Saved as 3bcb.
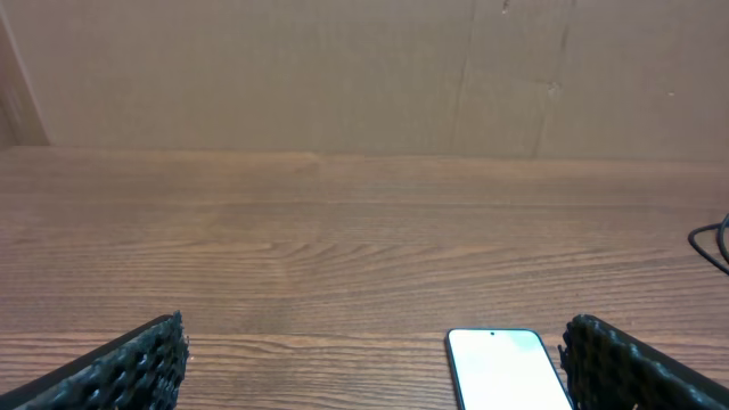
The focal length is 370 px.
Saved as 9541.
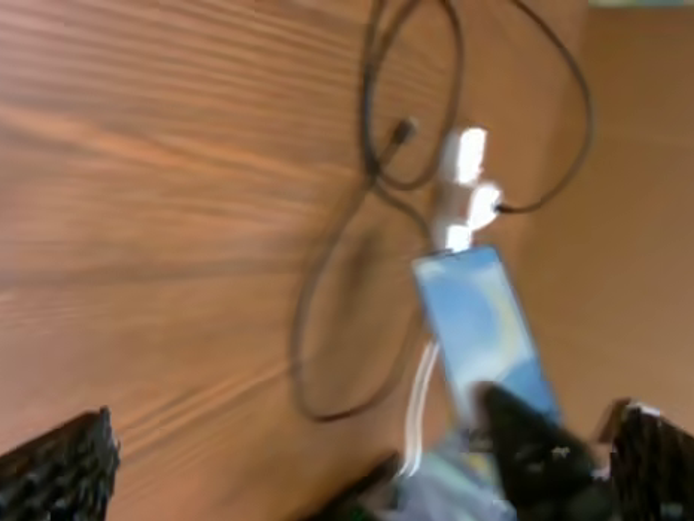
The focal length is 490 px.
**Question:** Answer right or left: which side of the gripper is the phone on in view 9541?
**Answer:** right

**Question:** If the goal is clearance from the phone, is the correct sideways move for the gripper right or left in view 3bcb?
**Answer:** left

